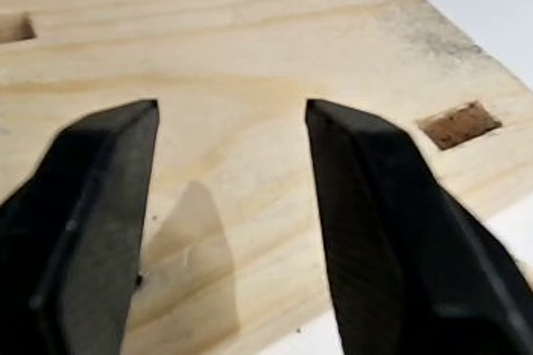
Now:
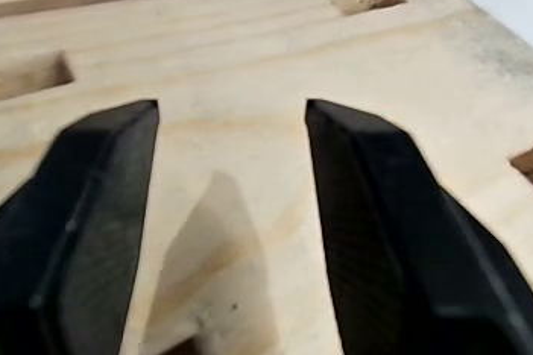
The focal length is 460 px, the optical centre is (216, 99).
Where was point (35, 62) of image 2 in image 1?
[3, 21]
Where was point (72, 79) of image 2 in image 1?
[33, 36]
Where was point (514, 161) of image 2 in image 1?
[423, 125]
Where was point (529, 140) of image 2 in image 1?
[440, 107]
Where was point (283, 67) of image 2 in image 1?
[227, 36]
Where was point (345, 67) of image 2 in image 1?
[284, 39]
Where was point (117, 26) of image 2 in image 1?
out of view
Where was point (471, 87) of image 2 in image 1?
[396, 62]
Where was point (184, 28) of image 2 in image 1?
out of view
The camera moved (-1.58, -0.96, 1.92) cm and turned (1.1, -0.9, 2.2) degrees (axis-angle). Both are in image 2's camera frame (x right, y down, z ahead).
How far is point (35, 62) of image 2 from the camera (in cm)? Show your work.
Match in image 1: (3, 21)
Lens distortion: small
Corrected for the turn = (3, 21) rotated by (-1.1, 0.9, -2.2) degrees = (10, 39)
Parallax in x = 10 - 35 = -25 px
Pixels from centre = 10 - 216 = -206 px
Depth = (focal length × move right - pixels from centre × move ahead) / parallax = (460 × (-1.58) - (-206) × 1.92) / (-25) = (-726.8 - (-395.52)) / (-25) = -331.28 / (-25) = 13.3 cm
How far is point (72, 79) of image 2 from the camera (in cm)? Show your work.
Match in image 1: (33, 36)
Lens distortion: small
Corrected for the turn = (33, 36) rotated by (-1.1, 0.9, -2.2) degrees = (40, 52)
Parallax in x = 40 - 72 = -32 px
Pixels from centre = 40 - 216 = -176 px
Depth = (focal length × move right - pixels from centre × move ahead) / parallax = (460 × (-1.58) - (-176) × 1.92) / (-32) = (-726.8 - (-337.92)) / (-32) = -388.88 / (-32) = 12.2 cm
